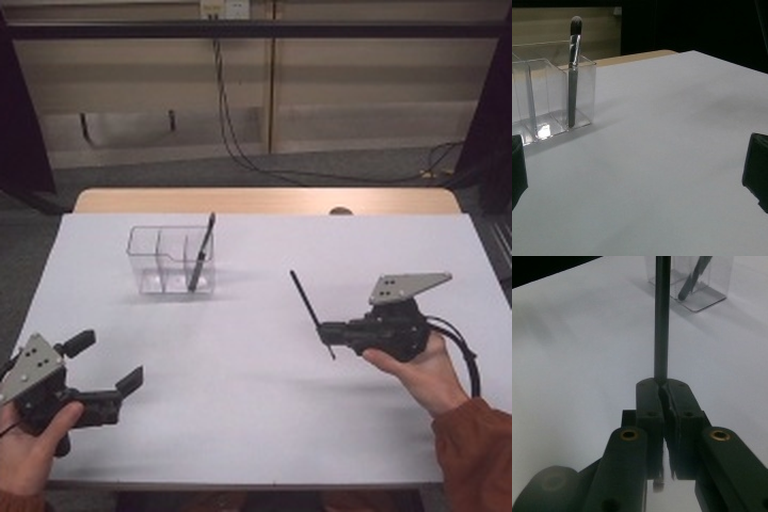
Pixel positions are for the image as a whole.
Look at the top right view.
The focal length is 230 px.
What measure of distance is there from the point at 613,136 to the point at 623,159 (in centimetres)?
4.7

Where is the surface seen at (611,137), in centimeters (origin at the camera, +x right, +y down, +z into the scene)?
(-3.8, 1.2, 30.0)

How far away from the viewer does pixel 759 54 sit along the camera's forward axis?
1011 millimetres

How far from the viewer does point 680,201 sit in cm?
22.9

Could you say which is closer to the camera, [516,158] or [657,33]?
[516,158]

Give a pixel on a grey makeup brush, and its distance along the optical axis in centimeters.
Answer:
(573, 68), 25.3 centimeters

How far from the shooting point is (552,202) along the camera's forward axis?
20.2 centimetres

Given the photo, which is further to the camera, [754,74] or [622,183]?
[754,74]

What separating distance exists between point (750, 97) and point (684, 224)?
1.139 ft

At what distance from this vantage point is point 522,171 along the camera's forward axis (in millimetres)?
83

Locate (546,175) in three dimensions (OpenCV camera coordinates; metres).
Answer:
(-0.096, 0.049, 0.227)

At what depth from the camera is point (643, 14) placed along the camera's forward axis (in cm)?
140.9

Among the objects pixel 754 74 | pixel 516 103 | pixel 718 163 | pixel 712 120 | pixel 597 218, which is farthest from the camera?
pixel 754 74

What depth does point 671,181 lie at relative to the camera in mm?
250

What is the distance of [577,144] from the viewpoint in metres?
0.277

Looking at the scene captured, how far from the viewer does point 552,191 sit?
0.696 feet

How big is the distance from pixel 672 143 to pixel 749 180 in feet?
0.703

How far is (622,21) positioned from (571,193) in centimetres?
135.2
